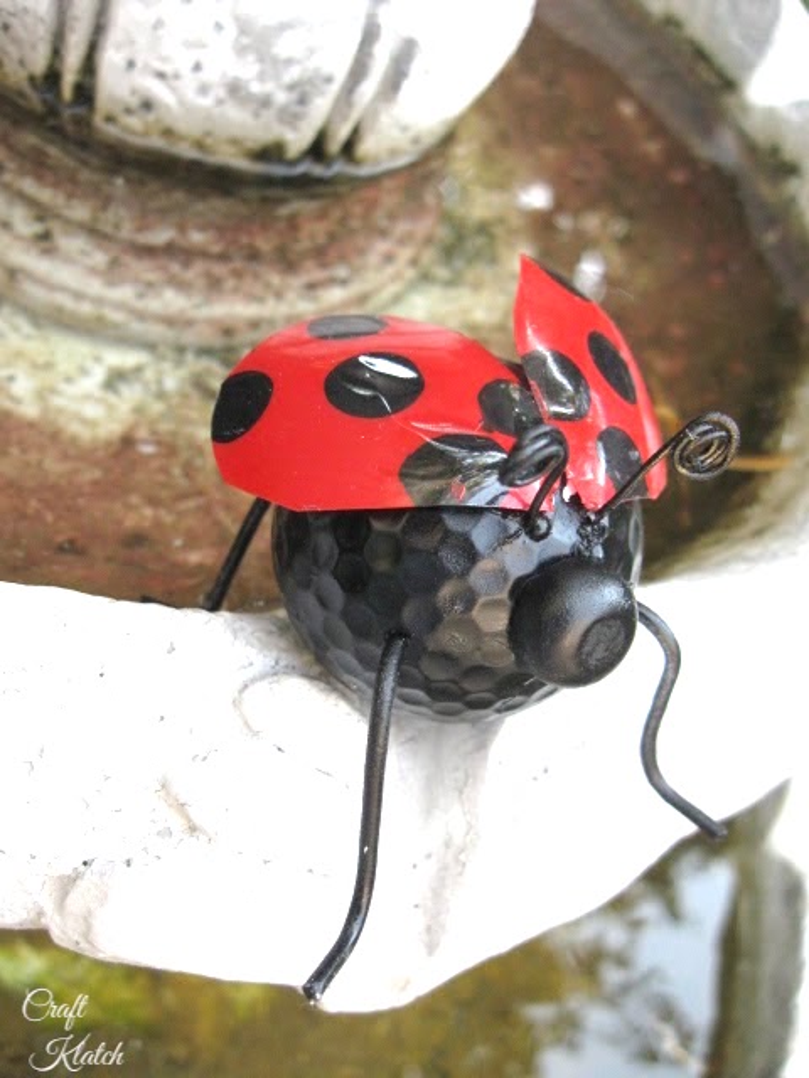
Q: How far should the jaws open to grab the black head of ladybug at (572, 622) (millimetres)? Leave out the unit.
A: 14
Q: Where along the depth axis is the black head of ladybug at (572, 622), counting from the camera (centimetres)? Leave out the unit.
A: 22.6
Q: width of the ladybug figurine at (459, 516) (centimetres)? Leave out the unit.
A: 5.7
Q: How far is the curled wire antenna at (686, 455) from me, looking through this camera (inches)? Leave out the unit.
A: 8.7
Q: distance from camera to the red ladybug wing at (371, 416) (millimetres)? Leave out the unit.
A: 237
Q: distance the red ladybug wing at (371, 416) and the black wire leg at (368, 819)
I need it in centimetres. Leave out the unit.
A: 4.6
